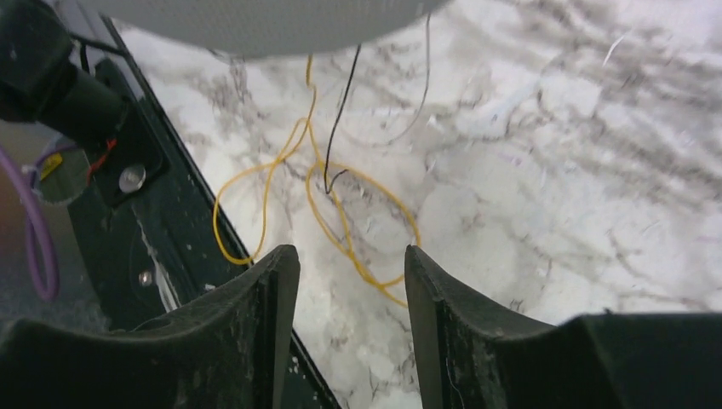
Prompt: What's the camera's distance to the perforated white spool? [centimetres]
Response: 15.7

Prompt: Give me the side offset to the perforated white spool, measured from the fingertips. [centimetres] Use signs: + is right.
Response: -4.2

